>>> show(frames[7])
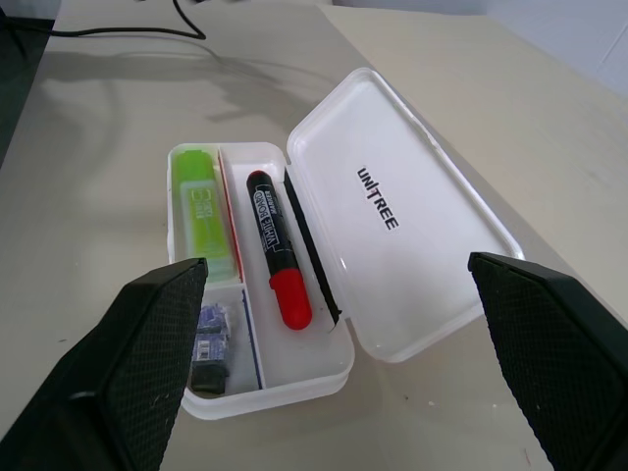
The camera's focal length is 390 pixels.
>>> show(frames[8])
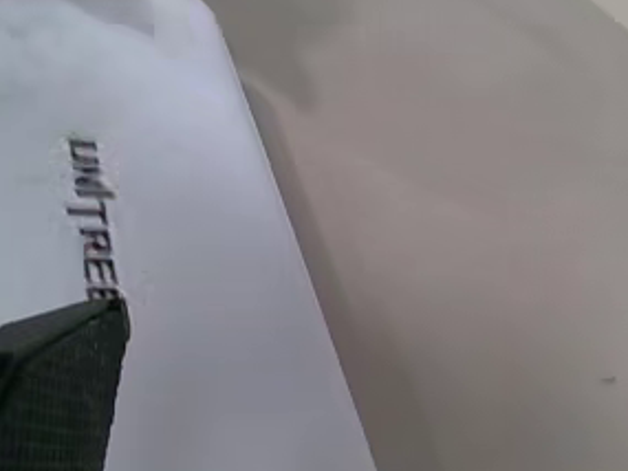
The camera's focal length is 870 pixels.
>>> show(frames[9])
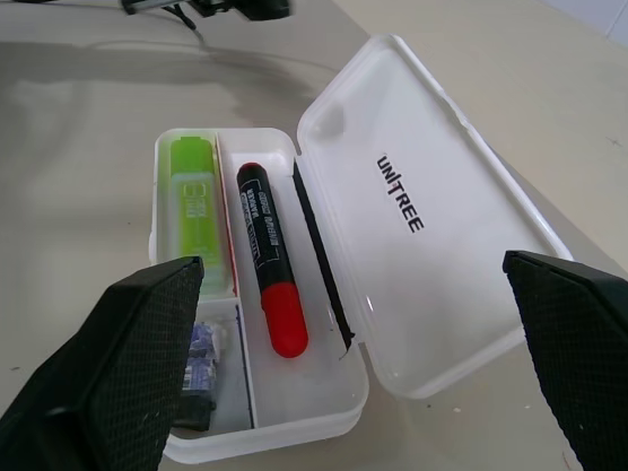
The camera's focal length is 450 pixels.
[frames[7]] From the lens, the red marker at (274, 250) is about 9 in away.
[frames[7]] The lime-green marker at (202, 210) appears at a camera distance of 10 in.
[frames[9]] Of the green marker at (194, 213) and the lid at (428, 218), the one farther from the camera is the green marker.
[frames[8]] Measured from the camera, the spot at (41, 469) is 3 in away.
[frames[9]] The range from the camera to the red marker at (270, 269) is 9 in.
